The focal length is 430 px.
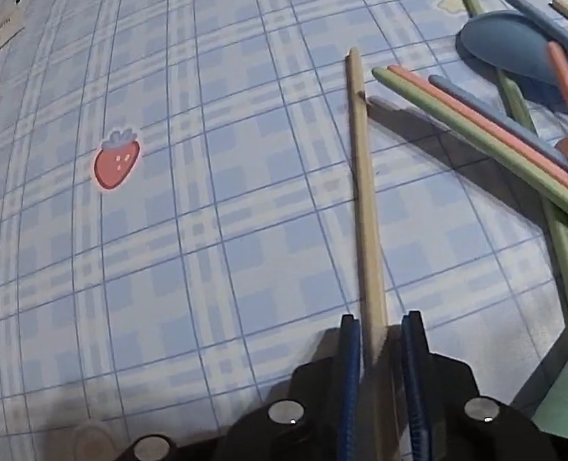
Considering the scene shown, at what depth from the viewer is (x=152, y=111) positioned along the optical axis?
0.620 feet

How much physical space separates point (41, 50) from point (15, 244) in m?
0.15

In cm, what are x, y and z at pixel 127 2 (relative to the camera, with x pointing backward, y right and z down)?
(-23.9, -10.8, -14.3)

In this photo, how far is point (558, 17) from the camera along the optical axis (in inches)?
6.54

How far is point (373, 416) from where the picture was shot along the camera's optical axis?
11.9 centimetres

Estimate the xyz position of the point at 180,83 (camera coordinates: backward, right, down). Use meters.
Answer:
(-0.192, -0.051, -0.068)

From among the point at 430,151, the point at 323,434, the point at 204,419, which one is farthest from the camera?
the point at 430,151

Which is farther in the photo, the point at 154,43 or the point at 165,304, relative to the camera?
the point at 154,43

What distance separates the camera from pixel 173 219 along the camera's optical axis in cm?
16.2

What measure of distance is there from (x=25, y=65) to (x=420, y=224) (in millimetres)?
271

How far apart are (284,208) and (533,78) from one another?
114mm

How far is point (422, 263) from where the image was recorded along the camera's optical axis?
0.440ft

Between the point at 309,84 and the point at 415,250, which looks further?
the point at 309,84

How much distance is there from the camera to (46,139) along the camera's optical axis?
20.1cm

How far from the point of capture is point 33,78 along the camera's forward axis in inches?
9.09

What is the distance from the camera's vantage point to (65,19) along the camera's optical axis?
0.830 ft

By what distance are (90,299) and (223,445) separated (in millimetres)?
107

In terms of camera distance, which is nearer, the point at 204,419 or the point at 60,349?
the point at 204,419

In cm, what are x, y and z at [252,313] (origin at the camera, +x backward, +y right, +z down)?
(-14.0, -1.1, 2.7)

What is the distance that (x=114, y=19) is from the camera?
23.4 centimetres

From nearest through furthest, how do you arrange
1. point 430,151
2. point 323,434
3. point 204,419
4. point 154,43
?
point 323,434 < point 204,419 < point 430,151 < point 154,43

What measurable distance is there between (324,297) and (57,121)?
0.561 ft

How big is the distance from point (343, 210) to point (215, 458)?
0.320ft
